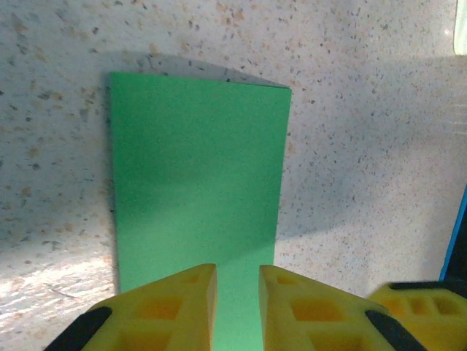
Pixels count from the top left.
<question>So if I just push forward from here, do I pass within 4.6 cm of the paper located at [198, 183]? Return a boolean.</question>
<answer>True</answer>
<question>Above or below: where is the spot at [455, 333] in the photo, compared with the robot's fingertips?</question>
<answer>Below</answer>
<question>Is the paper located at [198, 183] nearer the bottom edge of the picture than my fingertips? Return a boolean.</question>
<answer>False</answer>
